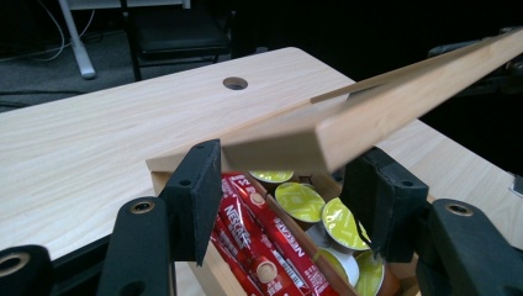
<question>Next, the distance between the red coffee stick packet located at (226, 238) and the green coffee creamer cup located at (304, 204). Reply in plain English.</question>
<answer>Looks like 7.9 centimeters.</answer>
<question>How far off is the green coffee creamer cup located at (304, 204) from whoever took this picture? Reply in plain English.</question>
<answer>Somewhere near 25.2 centimeters.</answer>
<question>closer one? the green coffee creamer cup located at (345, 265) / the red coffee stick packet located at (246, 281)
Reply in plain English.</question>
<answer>Pretty sure it's the red coffee stick packet.</answer>
